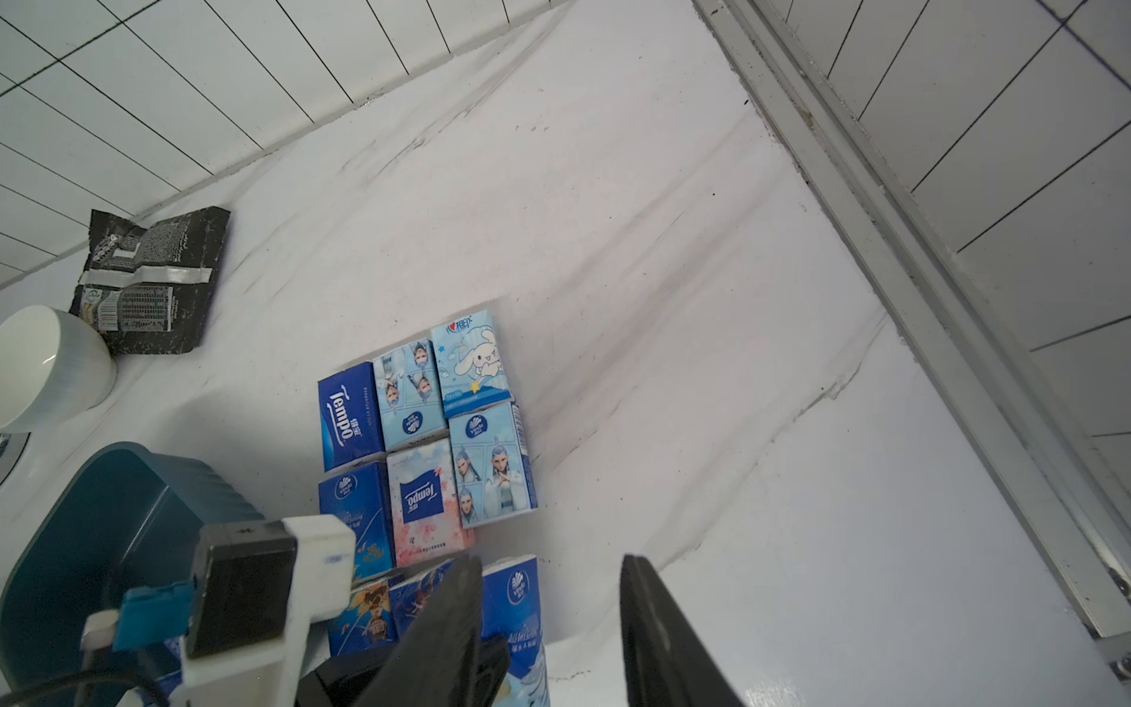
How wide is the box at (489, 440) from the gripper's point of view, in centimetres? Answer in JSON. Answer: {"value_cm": 5.4}
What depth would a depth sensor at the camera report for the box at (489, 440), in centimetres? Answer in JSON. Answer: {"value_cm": 28.4}
